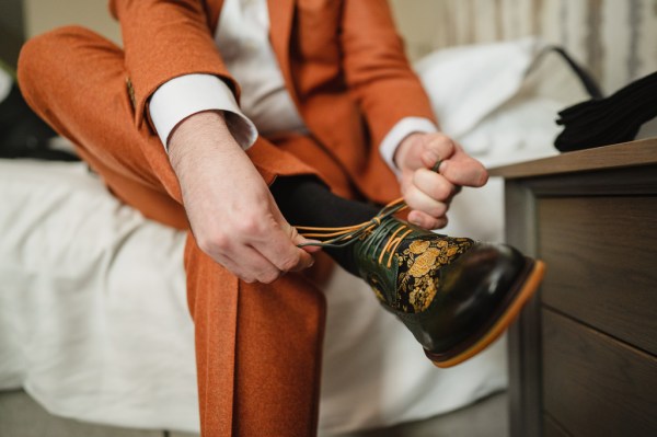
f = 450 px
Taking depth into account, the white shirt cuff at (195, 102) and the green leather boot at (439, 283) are 30.6 centimeters apart.
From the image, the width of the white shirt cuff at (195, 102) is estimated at 11.3 centimeters.
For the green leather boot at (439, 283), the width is 10.2 centimeters.
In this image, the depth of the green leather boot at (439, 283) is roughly 42.8 centimeters.
